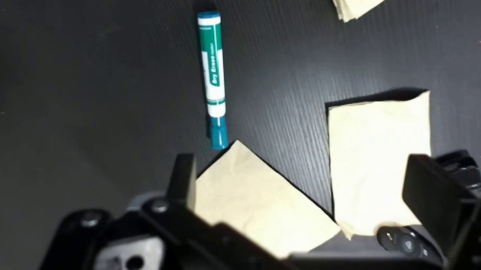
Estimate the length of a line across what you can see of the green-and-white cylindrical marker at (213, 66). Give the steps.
Physical size ≈ 13.6 cm
Edge pixels: (208, 11), (222, 148)
Size in the image = √((222 − 208)² + (148 − 11)²) = 138 px
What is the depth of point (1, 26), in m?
0.342
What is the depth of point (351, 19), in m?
0.356
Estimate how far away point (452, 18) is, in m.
0.362
